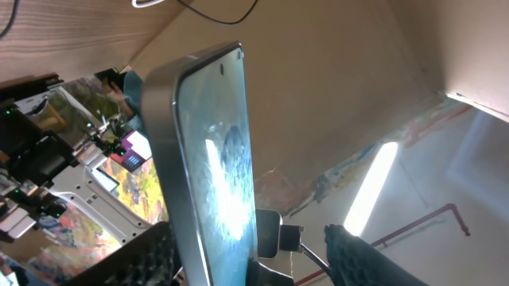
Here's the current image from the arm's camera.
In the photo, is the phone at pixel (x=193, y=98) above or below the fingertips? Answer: above
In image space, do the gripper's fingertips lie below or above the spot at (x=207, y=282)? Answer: above
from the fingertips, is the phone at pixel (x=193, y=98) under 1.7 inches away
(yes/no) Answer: no
